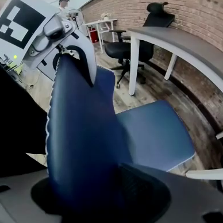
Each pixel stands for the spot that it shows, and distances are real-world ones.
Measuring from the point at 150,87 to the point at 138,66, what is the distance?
438mm

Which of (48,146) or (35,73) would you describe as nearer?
(48,146)

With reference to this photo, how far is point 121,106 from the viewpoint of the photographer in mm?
1059

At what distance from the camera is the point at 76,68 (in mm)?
146

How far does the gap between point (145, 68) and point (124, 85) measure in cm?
61.2

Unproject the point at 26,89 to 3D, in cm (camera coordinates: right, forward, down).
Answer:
(-224.0, 167.6, -66.8)

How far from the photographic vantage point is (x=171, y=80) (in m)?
1.245

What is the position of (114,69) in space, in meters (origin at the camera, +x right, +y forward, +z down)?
(0.062, 1.372, -0.692)

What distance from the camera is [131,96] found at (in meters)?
1.129

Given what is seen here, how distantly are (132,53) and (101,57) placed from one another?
1423 mm

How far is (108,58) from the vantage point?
5.824 ft

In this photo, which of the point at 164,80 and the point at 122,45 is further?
the point at 164,80

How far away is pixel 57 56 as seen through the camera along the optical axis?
123 mm

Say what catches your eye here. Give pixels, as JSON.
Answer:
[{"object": "seat", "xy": [154, 133]}, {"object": "backrest", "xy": [83, 146]}]

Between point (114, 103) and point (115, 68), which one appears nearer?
point (114, 103)

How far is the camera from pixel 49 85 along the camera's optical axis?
1.535m

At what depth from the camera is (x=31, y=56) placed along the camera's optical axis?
9.5cm

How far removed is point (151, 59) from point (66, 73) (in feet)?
5.686
